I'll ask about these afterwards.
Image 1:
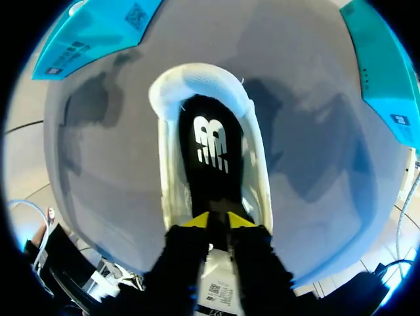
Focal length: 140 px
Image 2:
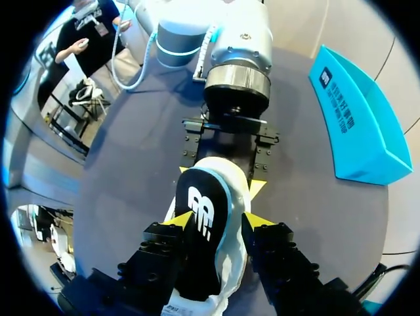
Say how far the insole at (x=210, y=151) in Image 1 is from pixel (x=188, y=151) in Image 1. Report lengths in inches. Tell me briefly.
It comes to 0.9 in.
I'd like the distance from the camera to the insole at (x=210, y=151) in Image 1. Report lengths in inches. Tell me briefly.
Looks like 5.3 in.
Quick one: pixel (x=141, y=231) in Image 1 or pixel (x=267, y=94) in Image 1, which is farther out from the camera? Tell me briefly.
Pixel (x=141, y=231) in Image 1, by depth.
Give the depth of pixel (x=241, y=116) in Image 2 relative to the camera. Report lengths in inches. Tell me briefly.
It's roughly 6.4 in from the lens.
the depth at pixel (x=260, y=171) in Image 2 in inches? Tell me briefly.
It's about 7.0 in away.
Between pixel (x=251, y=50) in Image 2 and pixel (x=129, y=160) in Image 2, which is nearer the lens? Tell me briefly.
Pretty sure it's pixel (x=251, y=50) in Image 2.
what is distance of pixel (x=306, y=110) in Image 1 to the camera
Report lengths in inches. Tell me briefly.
The camera is 6.1 in from pixel (x=306, y=110) in Image 1.
